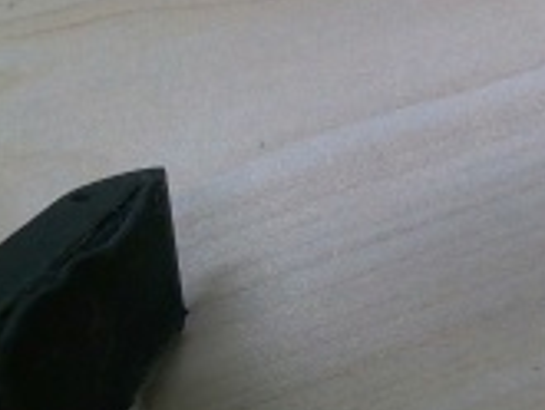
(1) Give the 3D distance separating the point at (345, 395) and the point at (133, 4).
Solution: approximately 3.1 inches
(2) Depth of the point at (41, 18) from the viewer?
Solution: approximately 5.4 inches
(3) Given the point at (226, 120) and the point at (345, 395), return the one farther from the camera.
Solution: the point at (226, 120)
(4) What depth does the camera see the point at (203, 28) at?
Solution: approximately 5.1 inches
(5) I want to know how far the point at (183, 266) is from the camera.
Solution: approximately 4.4 inches
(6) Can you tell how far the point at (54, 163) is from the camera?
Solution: approximately 4.9 inches
